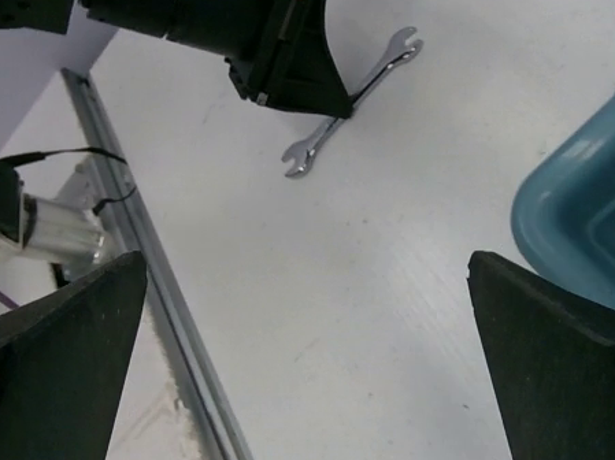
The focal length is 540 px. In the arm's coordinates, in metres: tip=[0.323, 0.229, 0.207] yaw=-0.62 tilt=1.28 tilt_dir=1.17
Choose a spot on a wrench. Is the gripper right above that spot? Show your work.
Wrench: pixel (402, 52)
Where the gripper would land: (532, 326)
Offset right in the image ≈ -0.066 m
Offset up in the image ≈ 0.212 m
Image right, in the arm's axes = (cos(yaw), sin(yaw)) = (cos(-0.62), sin(-0.62)) = (0.814, -0.581)
Image up, in the arm's axes = (-sin(yaw), cos(yaw)) = (0.581, 0.814)
Move = offset right × image right + offset up × image up = -0.066 × (0.814, -0.581) + 0.212 × (0.581, 0.814) = (0.069, 0.211) m
New position = tip + move = (0.323, 0.229) + (0.069, 0.211) = (0.392, 0.440) m
Distance to move = √(0.069² + 0.211²) = 0.222 m
Lined up (within 0.02 m)? 0.222 ≥ 0.02, so no
